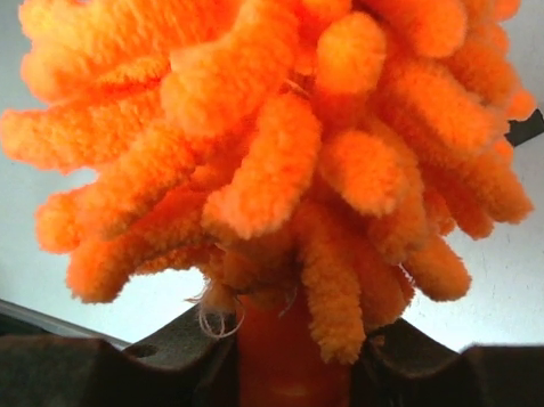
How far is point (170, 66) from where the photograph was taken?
6.9 cm

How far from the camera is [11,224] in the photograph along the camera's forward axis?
46.1cm

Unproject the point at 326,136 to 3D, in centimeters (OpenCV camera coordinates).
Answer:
(0.9, -1.1, 7.2)

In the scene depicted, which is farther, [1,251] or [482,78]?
[1,251]

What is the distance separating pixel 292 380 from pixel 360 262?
30 mm

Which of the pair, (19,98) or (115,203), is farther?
(19,98)

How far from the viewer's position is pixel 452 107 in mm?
70

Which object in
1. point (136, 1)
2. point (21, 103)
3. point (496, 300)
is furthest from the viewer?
point (21, 103)

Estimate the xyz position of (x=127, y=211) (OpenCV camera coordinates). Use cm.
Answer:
(-2.1, 0.1, 6.6)

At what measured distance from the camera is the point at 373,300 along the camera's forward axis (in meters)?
0.082

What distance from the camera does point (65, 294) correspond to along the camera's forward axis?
437 mm

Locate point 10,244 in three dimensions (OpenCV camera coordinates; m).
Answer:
(-0.257, 0.041, 0.461)

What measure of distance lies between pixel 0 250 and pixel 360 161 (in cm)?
49.2

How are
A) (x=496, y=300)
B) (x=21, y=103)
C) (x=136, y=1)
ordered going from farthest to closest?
(x=21, y=103) > (x=496, y=300) > (x=136, y=1)

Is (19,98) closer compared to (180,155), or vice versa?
(180,155)

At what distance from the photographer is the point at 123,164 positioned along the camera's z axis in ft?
0.219

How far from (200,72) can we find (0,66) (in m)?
0.498

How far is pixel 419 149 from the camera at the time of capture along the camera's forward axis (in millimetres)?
77

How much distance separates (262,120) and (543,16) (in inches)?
13.00

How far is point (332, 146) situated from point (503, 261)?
29.1cm

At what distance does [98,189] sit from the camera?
67 mm

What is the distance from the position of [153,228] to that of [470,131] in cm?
5.2

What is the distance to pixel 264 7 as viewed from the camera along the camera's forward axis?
0.065 metres
